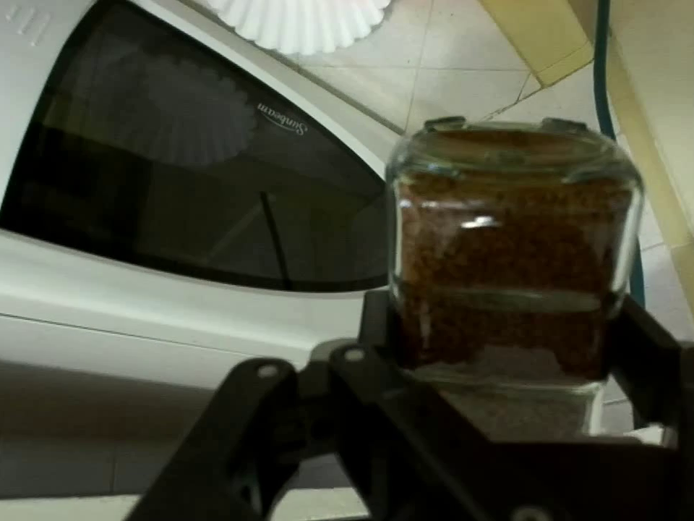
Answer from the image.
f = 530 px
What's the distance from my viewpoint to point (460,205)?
12.0 cm
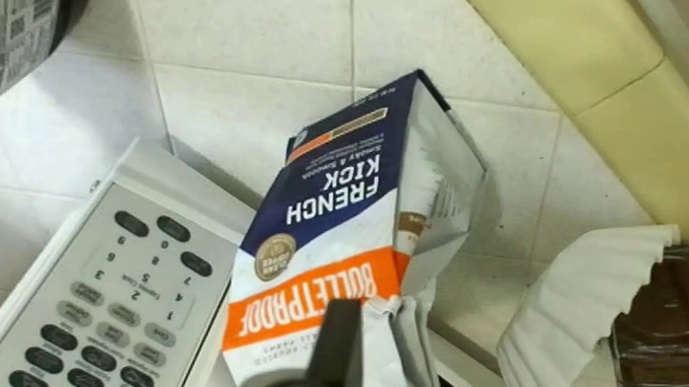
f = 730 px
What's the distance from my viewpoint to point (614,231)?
39.3 cm
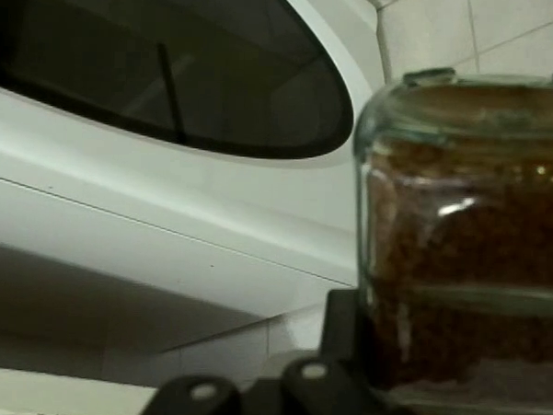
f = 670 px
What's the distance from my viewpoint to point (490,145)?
11.7 cm
